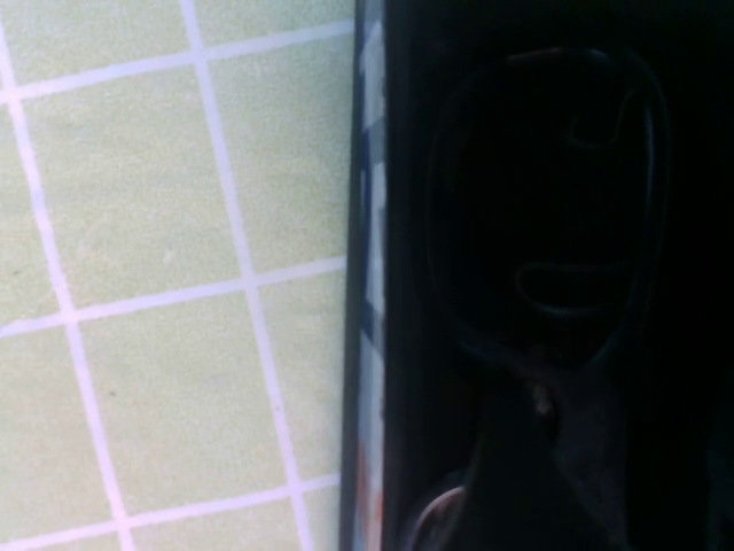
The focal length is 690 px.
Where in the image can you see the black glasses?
(551, 207)

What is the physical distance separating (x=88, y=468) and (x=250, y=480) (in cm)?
3.6

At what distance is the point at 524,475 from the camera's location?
0.208 feet

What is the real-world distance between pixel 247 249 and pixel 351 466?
5.4 centimetres

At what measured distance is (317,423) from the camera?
0.510 ft

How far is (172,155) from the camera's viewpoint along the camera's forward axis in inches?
5.79

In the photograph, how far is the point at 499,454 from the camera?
0.233ft

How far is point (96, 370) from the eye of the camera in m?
0.153

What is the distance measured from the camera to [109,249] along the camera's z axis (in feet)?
0.490

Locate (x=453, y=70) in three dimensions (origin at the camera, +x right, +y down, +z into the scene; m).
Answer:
(0.018, -0.045, 0.143)

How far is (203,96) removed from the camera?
0.146 meters

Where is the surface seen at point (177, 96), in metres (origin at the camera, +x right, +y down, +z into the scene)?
(-0.039, -0.040, 0.146)

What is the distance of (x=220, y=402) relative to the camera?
0.154m

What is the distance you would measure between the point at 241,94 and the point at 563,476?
11.1 cm

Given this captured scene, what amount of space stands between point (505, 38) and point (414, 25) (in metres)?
0.018
